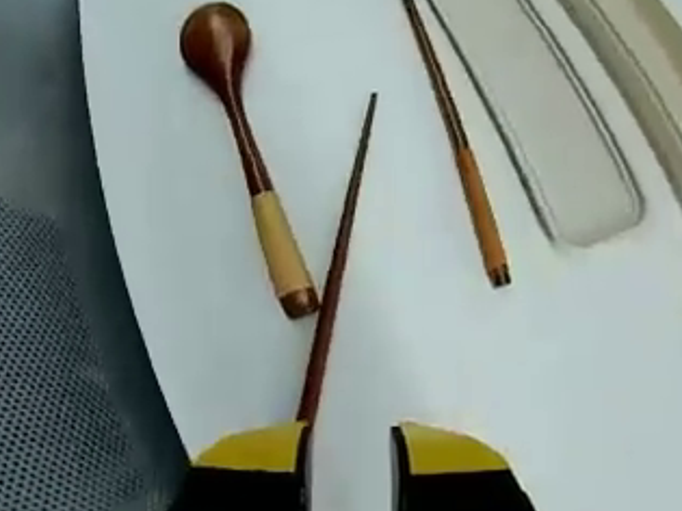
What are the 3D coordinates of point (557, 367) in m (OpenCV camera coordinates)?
(0.090, 0.048, 0.173)

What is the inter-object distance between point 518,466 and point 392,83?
0.18 metres

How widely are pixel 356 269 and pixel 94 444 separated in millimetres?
157

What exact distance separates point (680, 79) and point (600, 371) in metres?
0.16

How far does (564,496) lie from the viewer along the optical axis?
15.9 cm

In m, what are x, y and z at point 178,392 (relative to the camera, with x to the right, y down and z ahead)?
(-0.070, 0.061, 0.185)

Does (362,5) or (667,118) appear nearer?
(667,118)

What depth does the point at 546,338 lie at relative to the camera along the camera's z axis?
0.579 ft

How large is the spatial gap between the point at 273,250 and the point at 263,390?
59mm

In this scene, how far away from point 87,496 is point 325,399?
12.8 cm

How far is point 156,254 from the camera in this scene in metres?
0.20

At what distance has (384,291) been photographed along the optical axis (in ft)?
0.62

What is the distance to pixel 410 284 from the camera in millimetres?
188

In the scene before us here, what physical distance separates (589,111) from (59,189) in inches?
11.81

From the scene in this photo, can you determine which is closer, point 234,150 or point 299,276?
point 299,276

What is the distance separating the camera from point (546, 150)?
0.20 meters

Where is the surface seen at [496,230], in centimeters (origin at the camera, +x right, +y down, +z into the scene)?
(6.6, -1.0, 18.5)

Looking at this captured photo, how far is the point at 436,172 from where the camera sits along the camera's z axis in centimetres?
19.8

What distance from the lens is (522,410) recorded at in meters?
0.17

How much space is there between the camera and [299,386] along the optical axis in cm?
18.2
